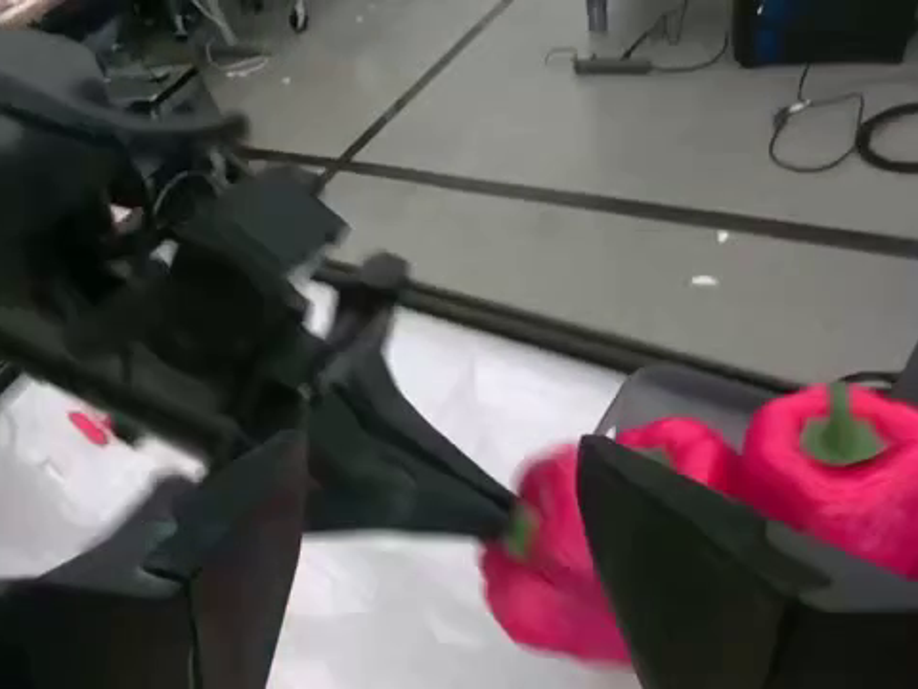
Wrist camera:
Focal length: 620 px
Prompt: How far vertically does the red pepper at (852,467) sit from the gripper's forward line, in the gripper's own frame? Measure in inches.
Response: down by 3.0 inches

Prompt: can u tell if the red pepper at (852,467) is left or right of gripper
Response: right

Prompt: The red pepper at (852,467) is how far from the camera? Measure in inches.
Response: approx. 9.7 inches

